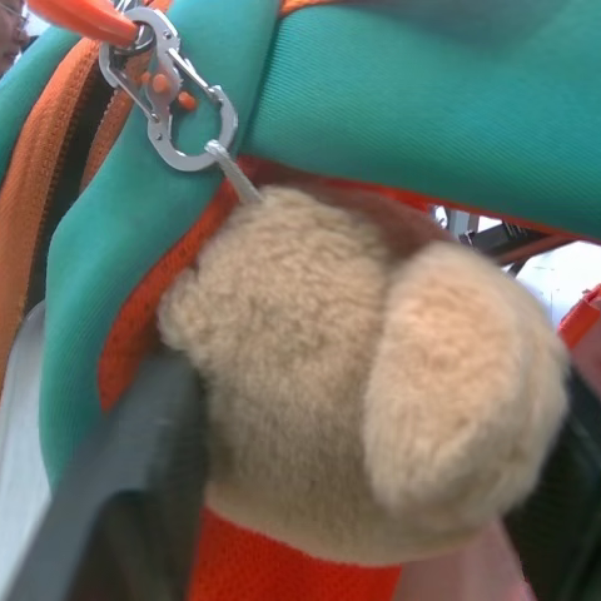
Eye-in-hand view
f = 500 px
Should I advise someone starting from the tan plush toy to search to the right in the image for the metal clip?

No

After a horizontal mirror of the image, is the pale strip found to the right or left of the tan plush toy?

Right

To line the pale strip up horizontally with the metal clip in the image, which way should it slide, right or left?

Right

If a scanner read this picture from top to bottom, which of the metal clip or the pale strip would get scanned last?

The pale strip

If the items were listed from top to bottom as they appear in the image, would the metal clip come before the tan plush toy?

Yes

